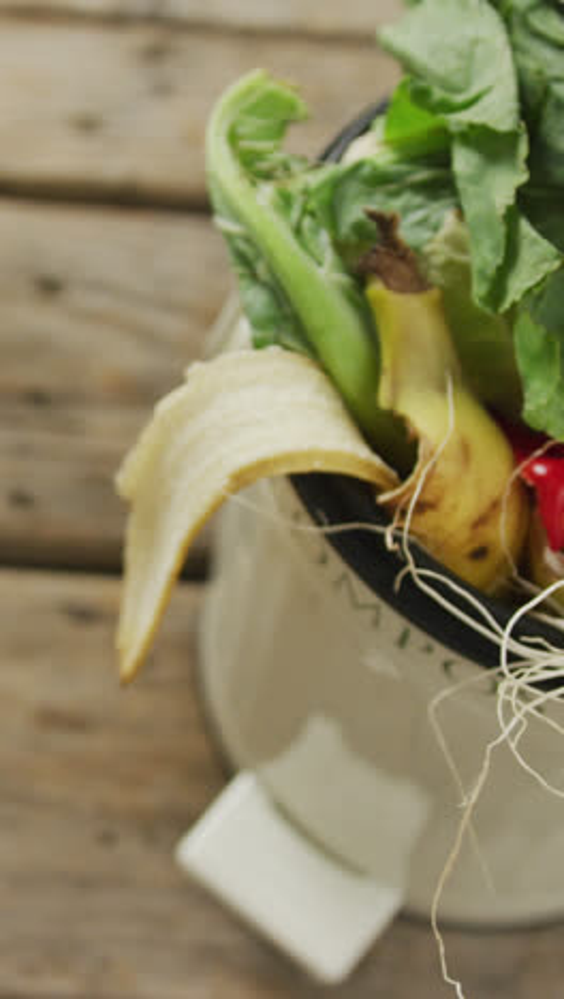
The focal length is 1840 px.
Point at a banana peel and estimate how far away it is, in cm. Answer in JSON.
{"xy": [221, 462], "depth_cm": 56.0}
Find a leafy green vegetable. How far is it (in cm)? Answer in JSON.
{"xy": [289, 250], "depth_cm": 57.2}
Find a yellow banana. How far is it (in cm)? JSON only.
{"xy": [445, 442], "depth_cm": 55.1}
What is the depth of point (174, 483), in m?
0.583
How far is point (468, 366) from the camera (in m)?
0.591
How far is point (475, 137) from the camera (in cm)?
56.1
